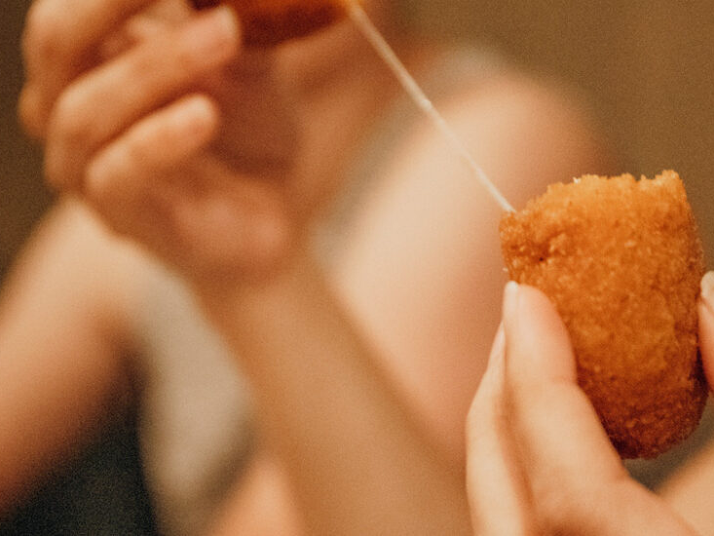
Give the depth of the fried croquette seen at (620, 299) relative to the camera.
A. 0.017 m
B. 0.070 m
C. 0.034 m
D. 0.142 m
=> D. 0.142 m
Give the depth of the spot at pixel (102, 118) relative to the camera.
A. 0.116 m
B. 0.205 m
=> B. 0.205 m
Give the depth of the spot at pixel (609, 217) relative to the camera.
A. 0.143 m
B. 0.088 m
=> A. 0.143 m
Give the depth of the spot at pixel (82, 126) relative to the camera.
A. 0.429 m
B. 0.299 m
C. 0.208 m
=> C. 0.208 m
